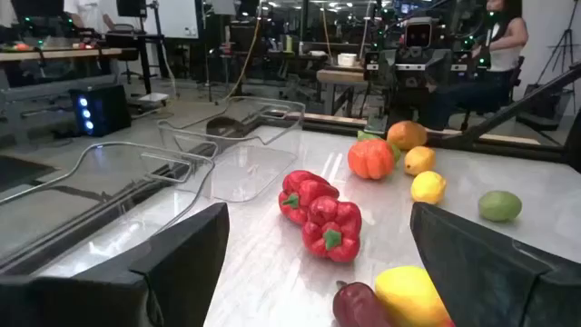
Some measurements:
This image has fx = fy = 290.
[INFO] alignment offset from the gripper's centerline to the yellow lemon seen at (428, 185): 19.2 cm right, 12.2 cm down
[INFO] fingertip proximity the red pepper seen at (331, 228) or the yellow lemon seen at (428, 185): red pepper
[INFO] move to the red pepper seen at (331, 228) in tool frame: 3.2 cm right, 12.0 cm down, 18.5 cm forward
